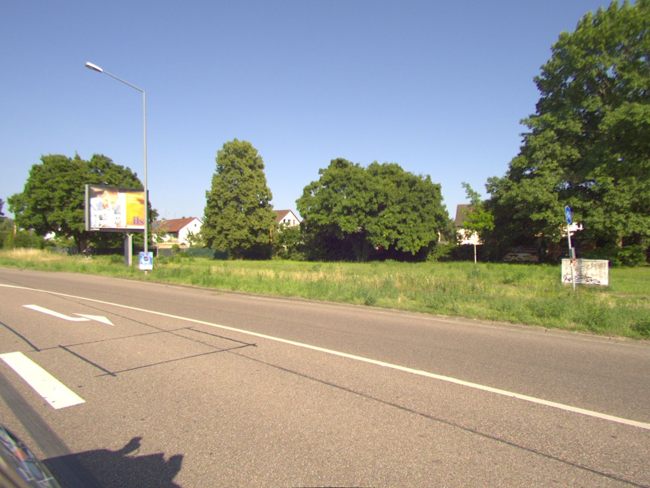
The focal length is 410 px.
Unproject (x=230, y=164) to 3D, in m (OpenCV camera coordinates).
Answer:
(-11.57, -9.48, 49.74)

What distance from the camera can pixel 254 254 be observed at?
189 ft

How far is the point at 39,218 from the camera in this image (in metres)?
55.6

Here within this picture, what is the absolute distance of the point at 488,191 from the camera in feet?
117

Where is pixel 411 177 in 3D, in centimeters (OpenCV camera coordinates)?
(850, -634, 3968)

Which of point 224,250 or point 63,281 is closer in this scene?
point 63,281

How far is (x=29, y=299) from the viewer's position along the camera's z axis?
1274 cm

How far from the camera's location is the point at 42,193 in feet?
175

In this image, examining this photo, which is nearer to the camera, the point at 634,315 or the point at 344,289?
the point at 634,315

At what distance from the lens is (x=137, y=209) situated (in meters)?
27.6

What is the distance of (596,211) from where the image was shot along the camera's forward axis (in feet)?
92.6

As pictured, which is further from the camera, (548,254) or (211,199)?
(211,199)

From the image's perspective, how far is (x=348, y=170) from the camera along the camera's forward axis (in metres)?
39.4

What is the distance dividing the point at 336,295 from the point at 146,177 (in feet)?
48.2

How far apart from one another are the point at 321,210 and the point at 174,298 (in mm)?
27809

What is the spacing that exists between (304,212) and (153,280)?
23.7 m

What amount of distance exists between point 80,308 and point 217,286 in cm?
526

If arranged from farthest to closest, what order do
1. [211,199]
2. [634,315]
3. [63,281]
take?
[211,199]
[63,281]
[634,315]

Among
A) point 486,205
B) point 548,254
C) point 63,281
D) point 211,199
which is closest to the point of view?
point 63,281

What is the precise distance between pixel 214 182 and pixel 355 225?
21203mm

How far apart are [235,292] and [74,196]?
170 ft

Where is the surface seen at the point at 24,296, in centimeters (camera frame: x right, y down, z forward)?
(-992, 168, 1361)

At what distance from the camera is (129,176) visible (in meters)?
61.6
